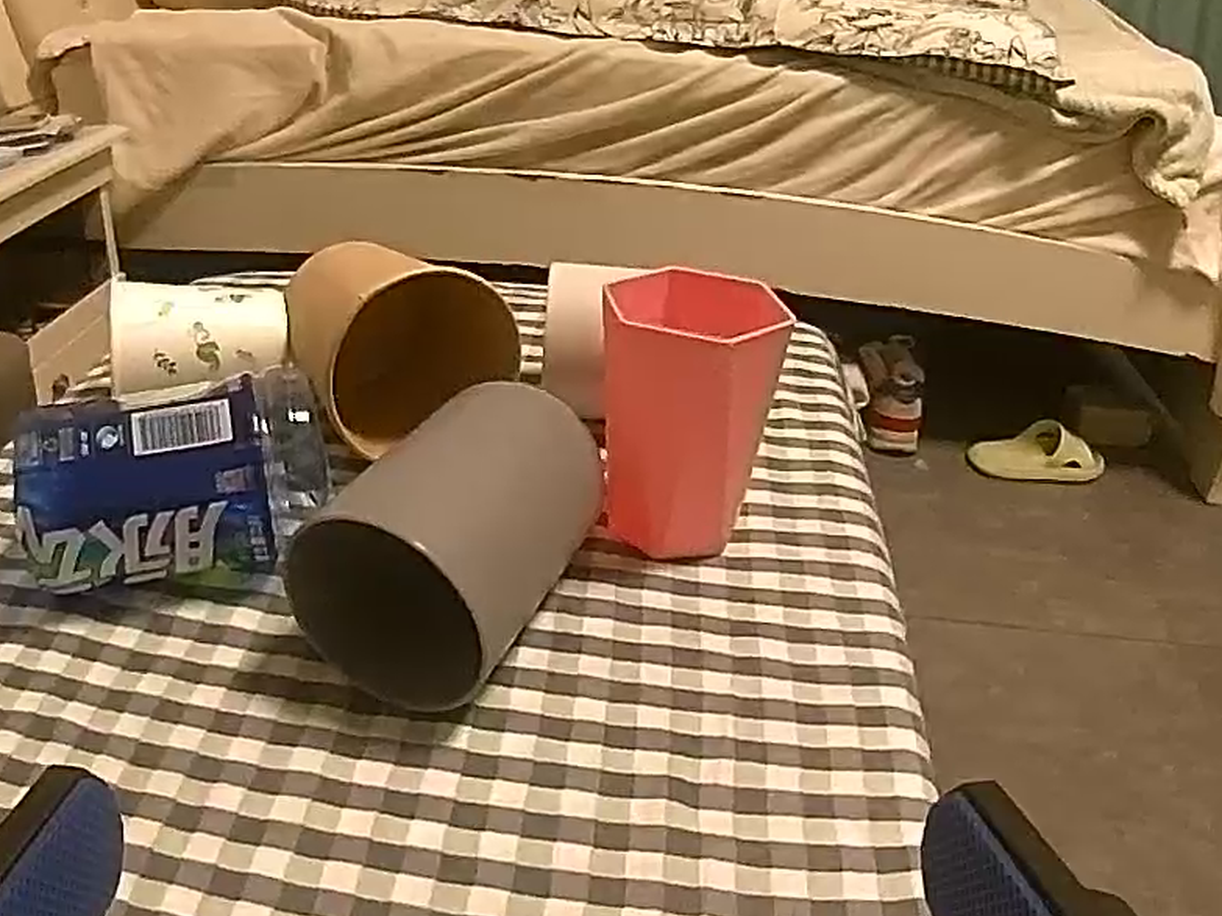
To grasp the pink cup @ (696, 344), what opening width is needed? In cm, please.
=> 5.5 centimetres
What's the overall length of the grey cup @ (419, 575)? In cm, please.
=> 11.4 centimetres
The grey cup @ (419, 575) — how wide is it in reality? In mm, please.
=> 65 millimetres
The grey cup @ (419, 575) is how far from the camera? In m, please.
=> 0.283 metres
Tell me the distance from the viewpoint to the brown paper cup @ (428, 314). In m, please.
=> 0.423 metres
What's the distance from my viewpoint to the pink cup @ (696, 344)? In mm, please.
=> 306 millimetres
